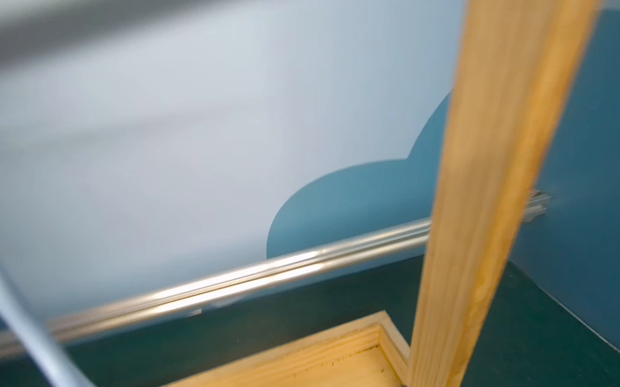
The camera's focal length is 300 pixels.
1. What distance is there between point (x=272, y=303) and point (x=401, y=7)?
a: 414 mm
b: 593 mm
a
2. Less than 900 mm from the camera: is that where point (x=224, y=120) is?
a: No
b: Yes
b
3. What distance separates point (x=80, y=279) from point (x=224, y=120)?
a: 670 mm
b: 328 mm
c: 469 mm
b
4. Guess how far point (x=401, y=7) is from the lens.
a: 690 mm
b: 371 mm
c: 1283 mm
b
